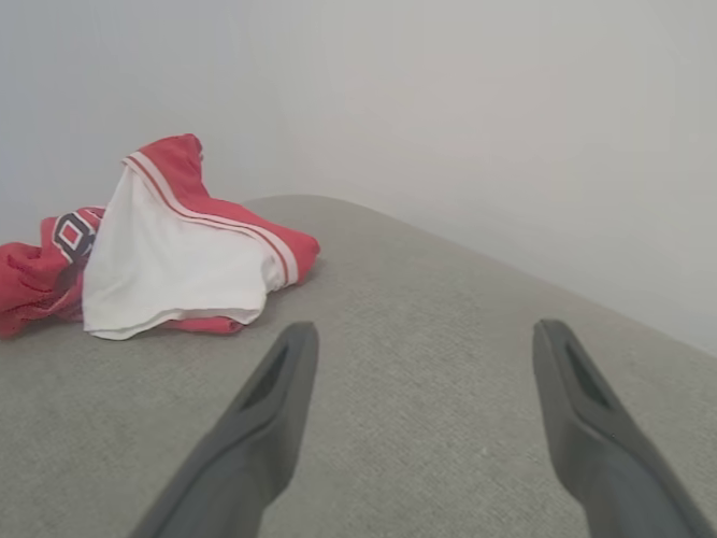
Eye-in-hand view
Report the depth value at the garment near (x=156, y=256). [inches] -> 15.3 inches
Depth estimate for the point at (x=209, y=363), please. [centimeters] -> 33.4 centimeters
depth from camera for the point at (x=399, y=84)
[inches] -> 26.3 inches
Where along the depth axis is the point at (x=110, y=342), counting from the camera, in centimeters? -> 36.2 centimeters
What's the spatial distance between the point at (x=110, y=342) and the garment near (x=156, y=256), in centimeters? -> 6.5 centimeters
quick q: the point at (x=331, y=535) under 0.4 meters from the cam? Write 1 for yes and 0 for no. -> 1
